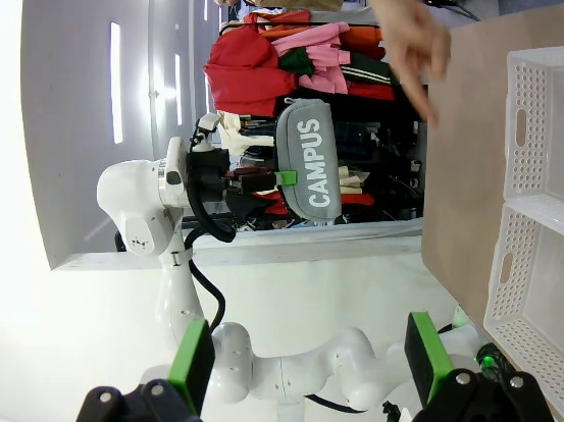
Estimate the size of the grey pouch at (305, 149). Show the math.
Physical size ≈ 20.2 cm
Endpoints: (300, 99), (313, 220)
Apparent size = √((313 − 300)² + (220 − 99)²) = 122 px
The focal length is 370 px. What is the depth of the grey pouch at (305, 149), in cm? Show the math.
Depth = focal length × physical size ÷ apparent size = 370 × 20.2 ÷ 122 = 61.3 cm
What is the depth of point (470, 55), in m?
0.629
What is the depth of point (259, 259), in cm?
191.5
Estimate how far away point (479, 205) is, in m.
0.665
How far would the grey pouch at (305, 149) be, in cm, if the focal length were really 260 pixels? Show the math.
Depth = focal length × physical size ÷ apparent size = 260 × 20.2 ÷ 122 = 43.0 cm
